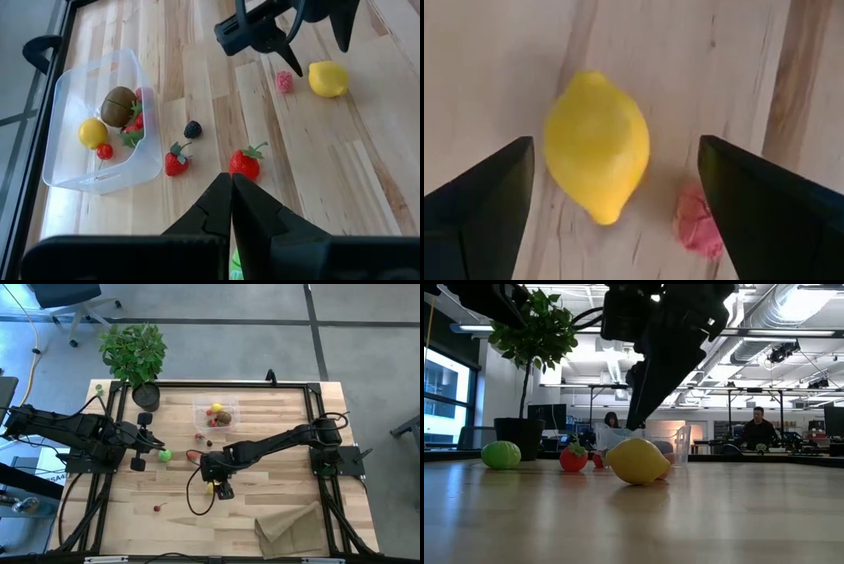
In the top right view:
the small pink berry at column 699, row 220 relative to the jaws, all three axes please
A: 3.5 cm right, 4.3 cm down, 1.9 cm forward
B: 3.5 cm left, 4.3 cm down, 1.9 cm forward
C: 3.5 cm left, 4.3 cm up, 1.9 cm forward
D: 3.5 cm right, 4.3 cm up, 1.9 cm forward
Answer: A
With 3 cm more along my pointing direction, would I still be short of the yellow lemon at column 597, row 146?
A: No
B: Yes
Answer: A
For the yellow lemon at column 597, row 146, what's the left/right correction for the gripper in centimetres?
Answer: 0.6 cm left
